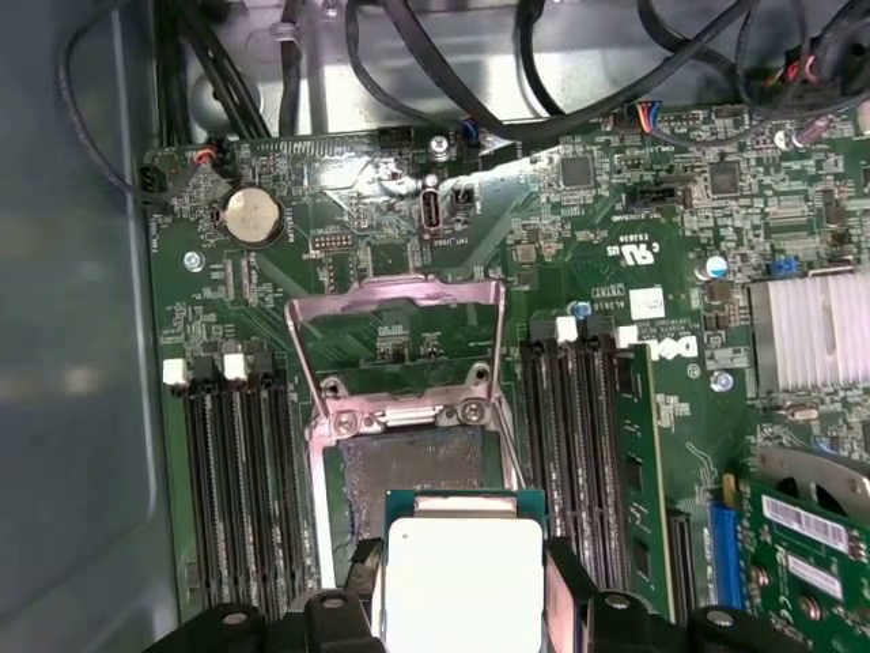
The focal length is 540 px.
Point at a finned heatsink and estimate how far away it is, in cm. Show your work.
Pixel: (808, 332)
Edge pixels: (809, 278), (818, 387)
Size in pixels = √((818 − 809)² + (387 − 278)²) = 109 px
True size ≈ 4.1 cm
Depth = focal length × true size / size in pixels = 540 × 4.1 / 109 = 20.3 cm
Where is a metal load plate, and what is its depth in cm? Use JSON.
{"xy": [394, 332], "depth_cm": 20.3}
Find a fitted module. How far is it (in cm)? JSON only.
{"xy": [634, 463], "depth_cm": 18.8}
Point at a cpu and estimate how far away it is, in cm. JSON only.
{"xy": [462, 578], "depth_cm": 14.7}
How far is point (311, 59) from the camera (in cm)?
21.8
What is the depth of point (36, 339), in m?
0.137
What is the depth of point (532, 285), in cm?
20.5
